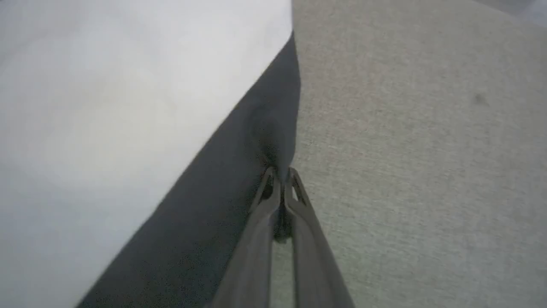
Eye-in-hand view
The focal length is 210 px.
<question>Find the depth of the spot at pixel (318, 191). Answer in cm. Answer in a sentence.</question>
<answer>That's 11.3 cm.</answer>
<question>Find the distance between the spot at pixel (438, 136) and the camera. Answer in cm. Answer in a sentence.</question>
<answer>That's 12.6 cm.</answer>
<question>Find the distance between the spot at pixel (181, 27) and the camera. Answer in cm. Answer in a sentence.</question>
<answer>It's 14.4 cm away.</answer>
<question>Please verify whether the lens is less than 20 cm from the spot at pixel (296, 134).</question>
<answer>yes</answer>
